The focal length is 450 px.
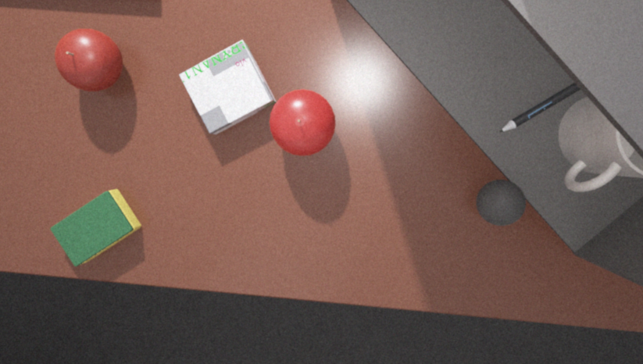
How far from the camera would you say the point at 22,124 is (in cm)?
56.2

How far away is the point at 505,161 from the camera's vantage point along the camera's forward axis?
1.733ft

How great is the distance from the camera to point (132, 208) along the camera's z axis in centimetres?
56.2

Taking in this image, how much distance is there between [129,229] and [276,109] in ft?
0.760

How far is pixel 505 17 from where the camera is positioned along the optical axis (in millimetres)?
516

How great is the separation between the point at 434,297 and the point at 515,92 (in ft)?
0.861

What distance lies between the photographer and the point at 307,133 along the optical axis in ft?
1.565

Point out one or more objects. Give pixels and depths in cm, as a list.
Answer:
- box (227,87): 51.7 cm
- pen (541,107): 51.1 cm
- mug (596,148): 45.0 cm
- sponge (95,227): 53.8 cm

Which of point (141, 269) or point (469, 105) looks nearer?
point (469, 105)

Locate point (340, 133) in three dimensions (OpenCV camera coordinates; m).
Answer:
(0.023, -0.058, 0.542)

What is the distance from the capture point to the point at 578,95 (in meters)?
0.518

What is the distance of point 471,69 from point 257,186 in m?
0.290

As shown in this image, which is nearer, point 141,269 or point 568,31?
point 568,31

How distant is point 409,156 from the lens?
1.771ft

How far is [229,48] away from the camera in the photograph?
514 millimetres

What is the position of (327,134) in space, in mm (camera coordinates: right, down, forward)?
(7, -52, 490)

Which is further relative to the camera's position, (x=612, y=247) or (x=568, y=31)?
(x=612, y=247)

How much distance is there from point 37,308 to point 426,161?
1.537 m
